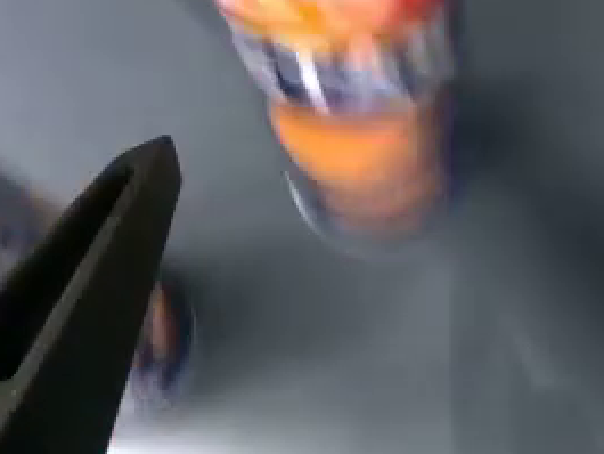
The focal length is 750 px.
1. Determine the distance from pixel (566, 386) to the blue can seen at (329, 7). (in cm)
About 18.1cm apart.
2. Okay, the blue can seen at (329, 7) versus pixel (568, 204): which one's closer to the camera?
The closer one is the blue can seen at (329, 7).
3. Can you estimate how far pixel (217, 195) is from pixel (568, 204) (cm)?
Roughly 13.3cm.
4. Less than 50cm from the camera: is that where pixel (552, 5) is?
yes
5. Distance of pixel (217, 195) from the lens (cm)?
Maybe 29.4cm.
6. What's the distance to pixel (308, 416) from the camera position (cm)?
I'd estimate 25.8cm.
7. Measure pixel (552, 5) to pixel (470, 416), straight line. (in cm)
Somewhere around 17.1cm.
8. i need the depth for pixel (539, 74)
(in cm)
The depth is 28.8cm.
